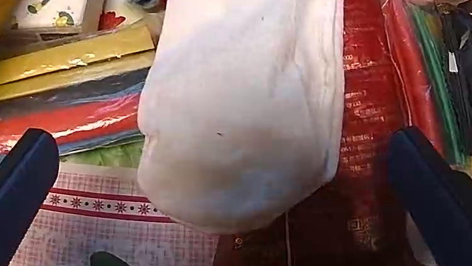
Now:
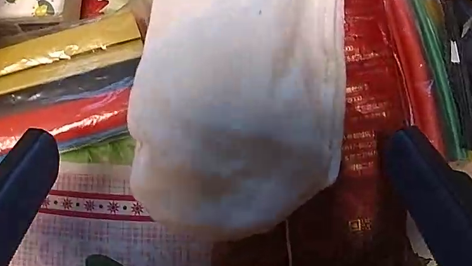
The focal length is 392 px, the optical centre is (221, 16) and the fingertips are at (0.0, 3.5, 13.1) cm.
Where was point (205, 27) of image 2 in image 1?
[212, 34]
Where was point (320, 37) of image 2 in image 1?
[319, 43]
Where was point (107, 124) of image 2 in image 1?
[119, 126]
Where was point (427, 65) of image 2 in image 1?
[426, 73]
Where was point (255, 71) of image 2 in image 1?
[257, 72]
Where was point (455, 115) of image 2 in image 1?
[454, 122]
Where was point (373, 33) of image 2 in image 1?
[372, 44]
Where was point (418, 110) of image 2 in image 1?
[417, 114]
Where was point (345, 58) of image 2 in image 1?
[344, 65]
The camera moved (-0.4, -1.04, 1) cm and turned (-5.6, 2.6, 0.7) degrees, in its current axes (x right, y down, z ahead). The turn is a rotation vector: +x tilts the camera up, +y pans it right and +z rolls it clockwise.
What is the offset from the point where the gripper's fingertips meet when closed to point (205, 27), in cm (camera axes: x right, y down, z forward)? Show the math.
Same point in image 1: (212, 34)
Lens distortion: small
With the camera's turn undone = (212, 34) rotated by (5.6, -2.6, -0.7) degrees = (194, -4)
Parallax in y = -4 - 27 = -31 px
Pixels from centre = -4 - 16 = -20 px
Depth = (focal length * move down - pixels from centre * move ahead) / parallax = (392 * (-1.04) - (-20) * 1) / (-31) = (-407.68 - (-20)) / (-31) = -387.68 / (-31) = 12.5 cm
Right of the camera = (x - centre x) * depth / focal length = (205 - 221) * 12.5 / 392 = -0.5 cm
Down from the camera = (y - centre y) * depth / focal length = (27 - 16) * 12.5 / 392 = 0.4 cm
Offset = (right, down, depth) - fingertips = (-0.5, 0.4, 12.5) - (0.0, 3.5, 13.1) = (-0.5, -3.1, -0.6) cm
Would closing now pinch that exact spot? no
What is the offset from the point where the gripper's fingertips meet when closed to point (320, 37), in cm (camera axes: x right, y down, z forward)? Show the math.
Same point in image 1: (319, 43)
Lens distortion: small
With the camera's turn undone = (319, 43) rotated by (5.6, -2.6, -0.7) degrees = (300, 3)
Parallax in y = 3 - 37 = -34 px
Pixels from centre = 3 - 16 = -13 px
Depth = (focal length * move down - pixels from centre * move ahead) / parallax = (392 * (-1.04) - (-13) * 1) / (-34) = (-407.68 - (-13)) / (-34) = -394.68 / (-34) = 11.6 cm
Right of the camera = (x - centre x) * depth / focal length = (320 - 221) * 11.6 / 392 = 2.9 cm
Down from the camera = (y - centre y) * depth / focal length = (37 - 16) * 11.6 / 392 = 0.6 cm
Offset = (right, down, depth) - fingertips = (2.9, 0.6, 11.6) - (0.0, 3.5, 13.1) = (2.9, -2.9, -1.5) cm
Would closing now pinch that exact spot? no
